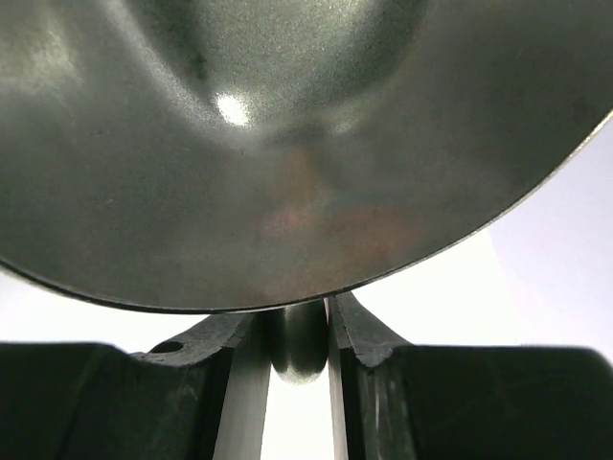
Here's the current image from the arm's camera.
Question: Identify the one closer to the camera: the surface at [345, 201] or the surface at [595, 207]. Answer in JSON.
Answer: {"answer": "surface at [345, 201]"}

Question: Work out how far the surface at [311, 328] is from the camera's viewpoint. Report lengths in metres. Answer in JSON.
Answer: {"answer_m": 0.113}

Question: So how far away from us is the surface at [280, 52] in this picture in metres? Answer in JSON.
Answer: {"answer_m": 0.119}

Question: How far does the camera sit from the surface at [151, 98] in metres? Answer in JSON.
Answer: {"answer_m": 0.108}

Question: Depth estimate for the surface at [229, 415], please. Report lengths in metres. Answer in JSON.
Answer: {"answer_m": 0.066}

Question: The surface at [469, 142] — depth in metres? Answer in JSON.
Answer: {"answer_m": 0.109}

